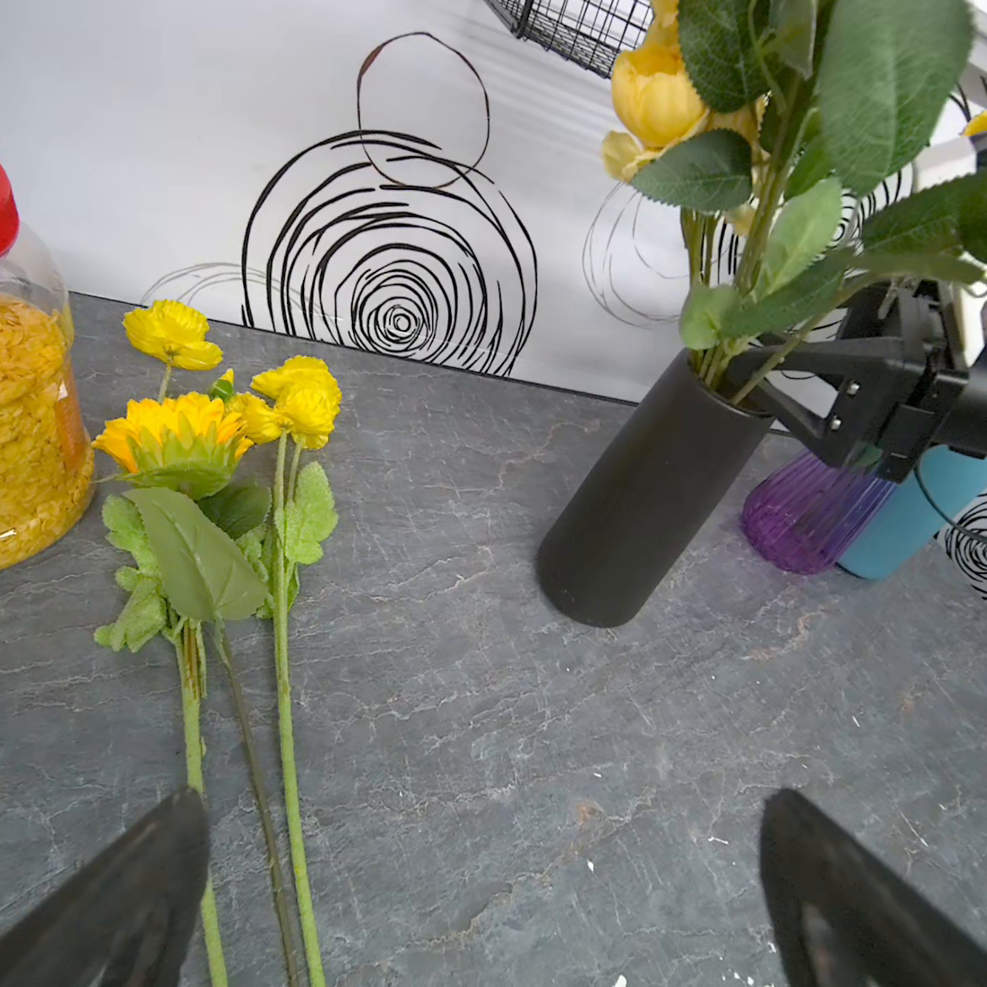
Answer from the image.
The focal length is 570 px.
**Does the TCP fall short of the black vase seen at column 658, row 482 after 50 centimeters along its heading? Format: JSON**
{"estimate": false}

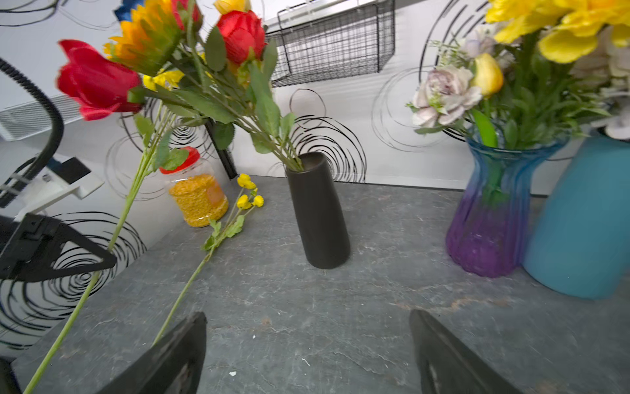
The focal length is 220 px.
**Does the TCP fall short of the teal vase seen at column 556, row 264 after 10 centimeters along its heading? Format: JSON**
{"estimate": true}

